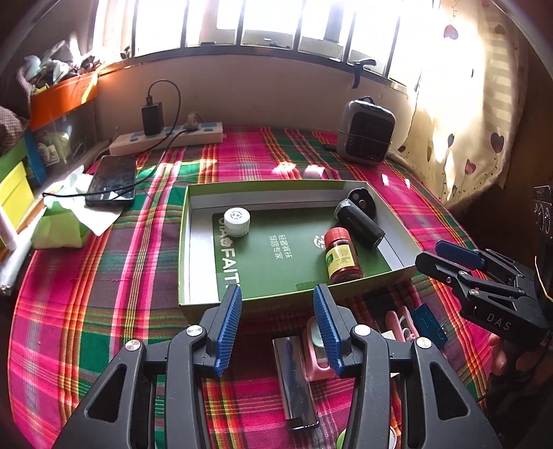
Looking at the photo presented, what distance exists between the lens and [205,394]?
0.115 metres

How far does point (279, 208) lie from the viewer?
26.4 cm

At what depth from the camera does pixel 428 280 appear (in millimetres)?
214

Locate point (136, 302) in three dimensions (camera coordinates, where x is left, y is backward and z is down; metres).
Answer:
(0.125, -0.155, 0.061)

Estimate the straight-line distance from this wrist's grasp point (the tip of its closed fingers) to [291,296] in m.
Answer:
0.023

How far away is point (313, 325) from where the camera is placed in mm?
146

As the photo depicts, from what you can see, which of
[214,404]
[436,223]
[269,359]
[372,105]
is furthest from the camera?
[372,105]

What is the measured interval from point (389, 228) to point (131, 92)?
63.7 centimetres

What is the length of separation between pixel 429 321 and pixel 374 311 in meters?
0.064

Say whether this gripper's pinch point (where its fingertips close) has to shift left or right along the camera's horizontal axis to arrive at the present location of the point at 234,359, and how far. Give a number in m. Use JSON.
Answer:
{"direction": "left", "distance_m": 0.031}

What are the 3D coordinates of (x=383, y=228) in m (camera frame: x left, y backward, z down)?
(-0.143, -0.259, -0.009)

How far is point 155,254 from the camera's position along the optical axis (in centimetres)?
19.5

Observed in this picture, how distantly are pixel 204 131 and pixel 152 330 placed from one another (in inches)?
14.89

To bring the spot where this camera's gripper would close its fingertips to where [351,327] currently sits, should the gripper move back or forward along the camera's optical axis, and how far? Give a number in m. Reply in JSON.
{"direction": "back", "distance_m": 0.052}

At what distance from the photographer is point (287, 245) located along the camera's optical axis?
0.738 feet

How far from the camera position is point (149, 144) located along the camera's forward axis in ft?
1.144

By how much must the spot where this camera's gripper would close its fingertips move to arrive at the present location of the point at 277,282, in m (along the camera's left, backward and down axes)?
(-0.002, -0.061, 0.008)

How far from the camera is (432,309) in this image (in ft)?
0.606

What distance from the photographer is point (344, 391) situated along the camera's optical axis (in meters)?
0.127

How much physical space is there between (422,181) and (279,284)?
1.810ft

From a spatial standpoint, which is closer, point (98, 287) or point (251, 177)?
point (98, 287)

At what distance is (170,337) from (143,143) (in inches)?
15.00

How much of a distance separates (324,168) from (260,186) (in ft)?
0.559

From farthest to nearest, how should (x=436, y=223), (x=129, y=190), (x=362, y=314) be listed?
1. (x=436, y=223)
2. (x=129, y=190)
3. (x=362, y=314)

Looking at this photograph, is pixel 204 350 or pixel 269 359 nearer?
pixel 204 350

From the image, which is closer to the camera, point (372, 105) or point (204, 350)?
point (204, 350)

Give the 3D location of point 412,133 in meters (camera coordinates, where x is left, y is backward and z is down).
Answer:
(-0.420, -0.499, -0.311)
